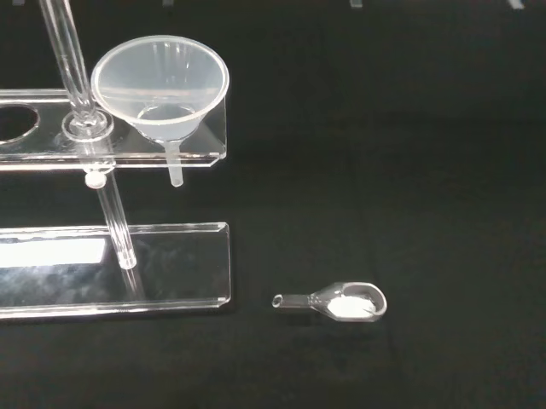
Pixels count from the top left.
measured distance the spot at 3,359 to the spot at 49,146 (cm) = 20.7
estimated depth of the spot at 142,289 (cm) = 50.0
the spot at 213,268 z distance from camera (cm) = 51.9
